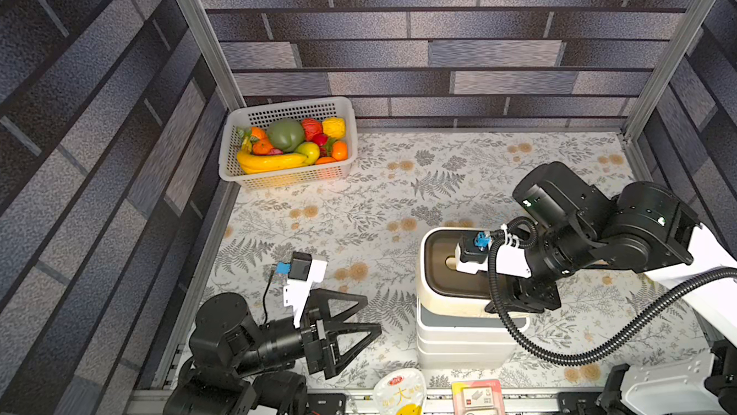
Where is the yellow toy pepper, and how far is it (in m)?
(334, 127), 1.166 m
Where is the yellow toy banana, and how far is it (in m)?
(247, 162), 1.068 m
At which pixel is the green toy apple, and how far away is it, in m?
(311, 149), 1.068 m
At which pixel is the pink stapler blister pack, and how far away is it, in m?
(480, 408), 0.751 m
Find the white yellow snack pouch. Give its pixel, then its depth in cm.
(399, 394), 69.8 cm
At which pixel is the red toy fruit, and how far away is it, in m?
(312, 127), 1.152 m
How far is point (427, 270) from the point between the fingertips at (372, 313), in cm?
10.5
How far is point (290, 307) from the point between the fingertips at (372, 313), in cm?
11.8
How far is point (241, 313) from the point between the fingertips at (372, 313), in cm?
18.6
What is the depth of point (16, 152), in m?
0.54
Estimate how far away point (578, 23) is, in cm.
101.6
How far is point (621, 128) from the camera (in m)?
1.27
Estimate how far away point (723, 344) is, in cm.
49.7
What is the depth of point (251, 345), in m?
0.50
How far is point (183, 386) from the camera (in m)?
0.48
